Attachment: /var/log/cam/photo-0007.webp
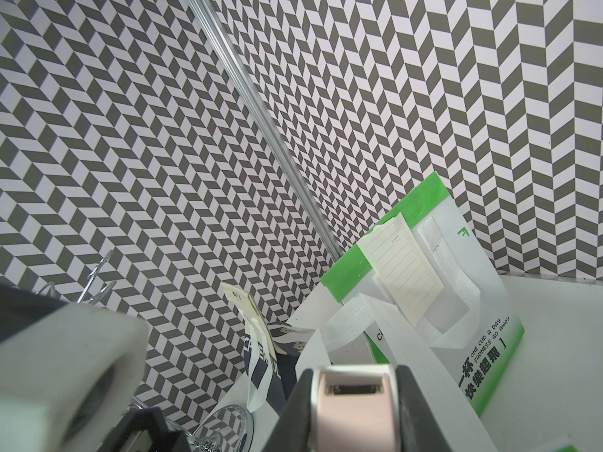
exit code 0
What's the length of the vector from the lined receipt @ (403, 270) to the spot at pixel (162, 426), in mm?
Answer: approximately 244 millimeters
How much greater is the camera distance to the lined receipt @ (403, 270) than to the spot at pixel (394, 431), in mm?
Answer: approximately 224 millimeters
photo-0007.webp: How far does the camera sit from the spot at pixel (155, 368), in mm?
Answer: approximately 576 millimeters
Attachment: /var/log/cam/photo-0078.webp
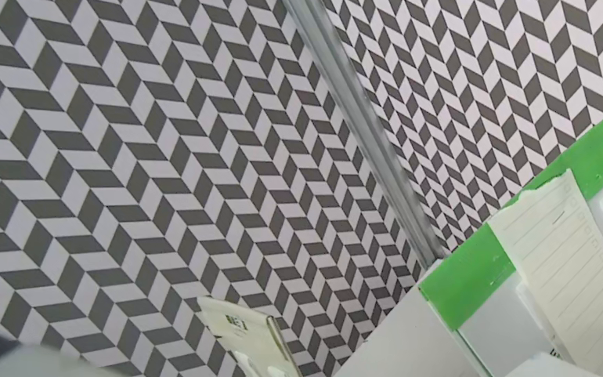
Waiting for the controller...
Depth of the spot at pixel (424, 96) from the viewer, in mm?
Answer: approximately 661 millimeters
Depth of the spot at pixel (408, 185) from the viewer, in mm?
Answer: approximately 792 millimeters
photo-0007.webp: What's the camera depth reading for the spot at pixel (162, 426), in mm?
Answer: approximately 133 millimeters
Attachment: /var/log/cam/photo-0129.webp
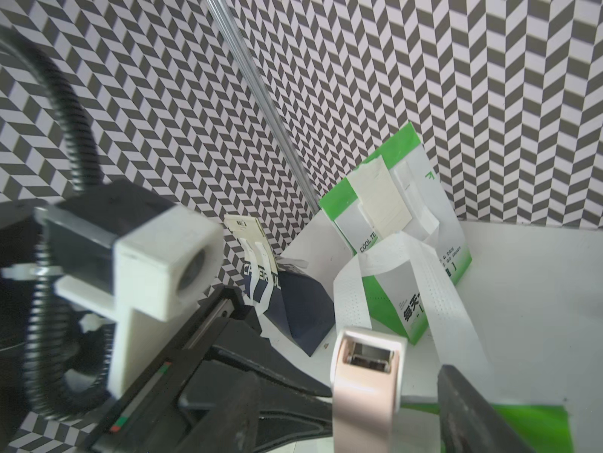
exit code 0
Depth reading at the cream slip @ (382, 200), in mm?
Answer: approximately 369 millimeters
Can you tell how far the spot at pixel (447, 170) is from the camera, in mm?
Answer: approximately 504 millimeters
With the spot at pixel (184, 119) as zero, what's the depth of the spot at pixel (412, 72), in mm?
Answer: approximately -186 millimeters
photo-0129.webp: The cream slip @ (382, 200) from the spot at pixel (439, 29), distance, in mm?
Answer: approximately 274 millimeters
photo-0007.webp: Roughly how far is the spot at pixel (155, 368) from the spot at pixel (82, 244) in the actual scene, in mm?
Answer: approximately 268 millimeters
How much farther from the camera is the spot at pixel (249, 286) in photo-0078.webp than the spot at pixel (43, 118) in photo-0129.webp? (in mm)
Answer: 216 millimeters
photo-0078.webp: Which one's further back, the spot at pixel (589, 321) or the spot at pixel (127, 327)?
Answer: the spot at pixel (127, 327)
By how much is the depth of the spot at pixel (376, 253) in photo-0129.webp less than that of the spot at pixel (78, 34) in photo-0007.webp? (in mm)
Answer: 288 millimeters
